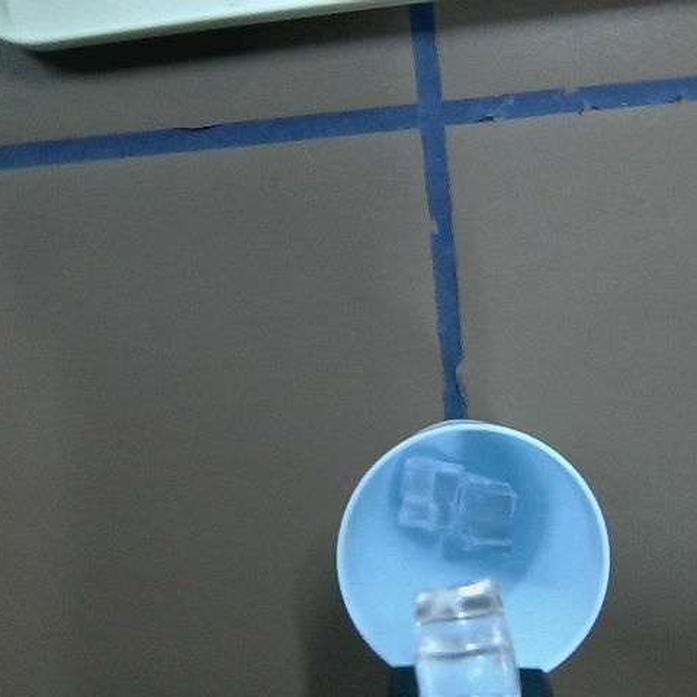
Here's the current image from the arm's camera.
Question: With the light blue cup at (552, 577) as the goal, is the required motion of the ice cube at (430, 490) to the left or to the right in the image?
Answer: right

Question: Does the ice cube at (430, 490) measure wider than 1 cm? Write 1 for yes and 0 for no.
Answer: 1

